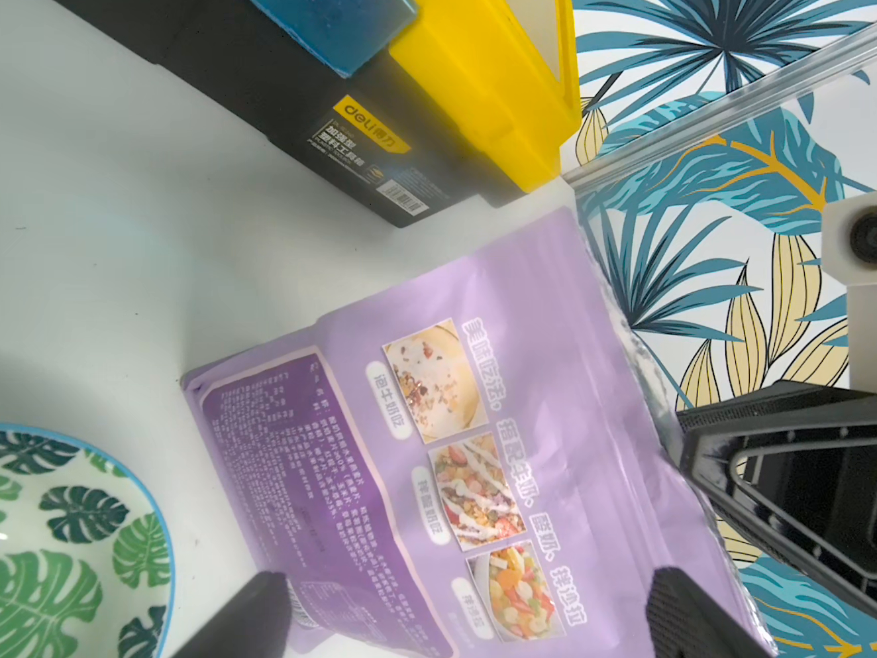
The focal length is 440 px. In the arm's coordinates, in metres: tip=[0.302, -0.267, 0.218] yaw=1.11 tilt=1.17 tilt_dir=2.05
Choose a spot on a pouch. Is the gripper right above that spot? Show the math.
Pouch: pixel (452, 433)
Spot straight below the gripper: (167, 556)
Gap right in the image: about 0.045 m
Gap up in the image: about 0.040 m
Image right, in the arm's axes = (cos(yaw), sin(yaw)) = (cos(1.11), sin(1.11)) = (0.445, 0.896)
Image up, in the arm's axes = (-sin(yaw), cos(yaw)) = (-0.896, 0.445)
Move = gap right * image right + gap up * image up = 0.045 * (0.445, 0.896) + 0.040 * (-0.896, 0.445) = (-0.016, 0.058) m
Target = tip + move = (0.302, -0.267) + (-0.016, 0.058) = (0.286, -0.209) m
Length of the move = sqrt((-0.016)^2 + 0.058^2) = 0.060 m
Lined up (within 0.02 m)? 0.060 >= 0.02, so no
